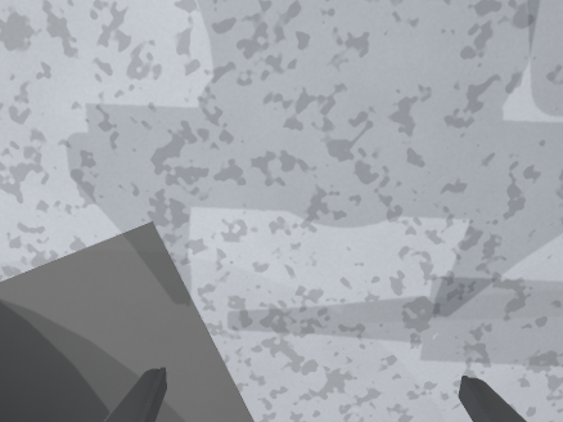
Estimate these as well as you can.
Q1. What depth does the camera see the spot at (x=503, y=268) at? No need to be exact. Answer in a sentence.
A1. The z-distance from the camera to the spot at (x=503, y=268) is 11 cm.

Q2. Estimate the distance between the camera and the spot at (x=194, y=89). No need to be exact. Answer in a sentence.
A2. Relative to the camera, the spot at (x=194, y=89) sits at a depth of 10 cm.

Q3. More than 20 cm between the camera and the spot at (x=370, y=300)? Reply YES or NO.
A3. NO

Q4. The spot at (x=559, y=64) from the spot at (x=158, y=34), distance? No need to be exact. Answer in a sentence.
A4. The spot at (x=559, y=64) and the spot at (x=158, y=34) sit about 9 cm from each other.

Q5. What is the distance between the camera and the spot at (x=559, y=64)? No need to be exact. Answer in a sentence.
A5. The distance between the camera and the spot at (x=559, y=64) comes out to 10 cm.

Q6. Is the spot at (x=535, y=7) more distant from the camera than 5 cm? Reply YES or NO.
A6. YES

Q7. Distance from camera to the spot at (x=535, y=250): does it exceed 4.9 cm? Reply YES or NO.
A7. YES

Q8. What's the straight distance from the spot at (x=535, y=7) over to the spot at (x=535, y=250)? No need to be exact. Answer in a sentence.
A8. The Euclidean distance from the spot at (x=535, y=7) to the spot at (x=535, y=250) measures 5 cm.

